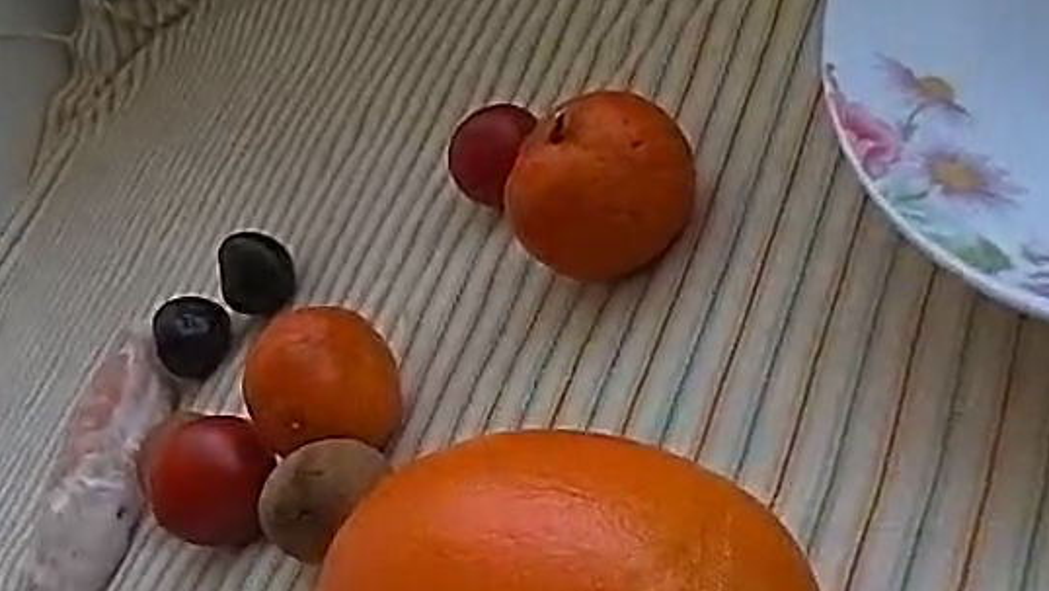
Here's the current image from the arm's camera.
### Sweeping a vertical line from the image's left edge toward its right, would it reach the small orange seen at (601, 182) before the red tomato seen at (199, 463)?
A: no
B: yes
A

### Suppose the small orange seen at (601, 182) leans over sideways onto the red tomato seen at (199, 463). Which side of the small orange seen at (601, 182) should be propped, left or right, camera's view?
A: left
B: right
A

